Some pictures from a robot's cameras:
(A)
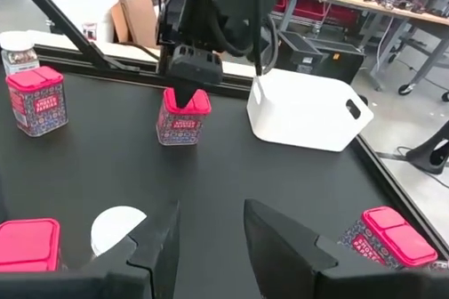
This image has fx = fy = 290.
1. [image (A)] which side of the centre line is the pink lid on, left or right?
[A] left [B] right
[A] left
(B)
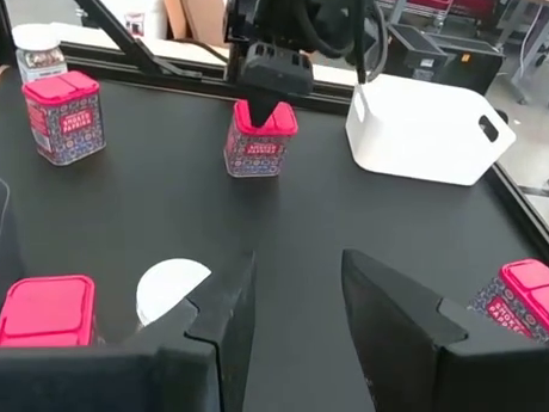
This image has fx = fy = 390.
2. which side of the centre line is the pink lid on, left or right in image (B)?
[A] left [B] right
[A] left
